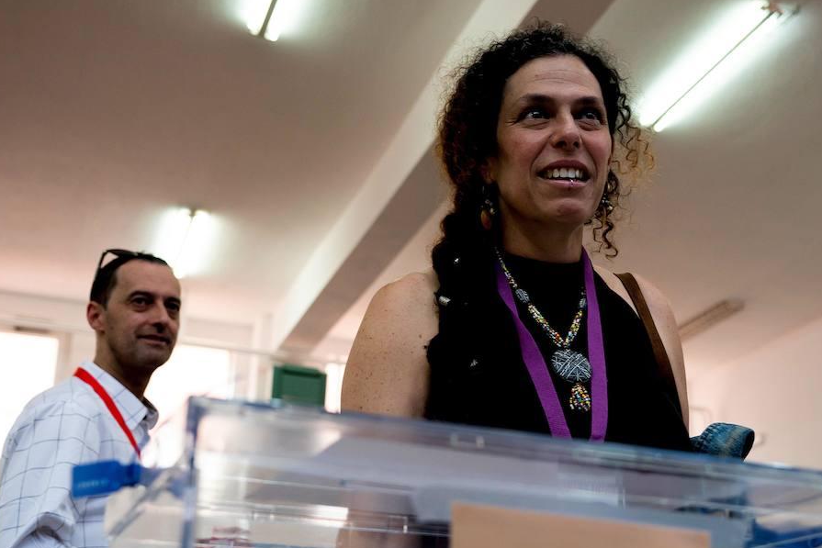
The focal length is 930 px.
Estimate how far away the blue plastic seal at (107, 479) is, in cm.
45.3
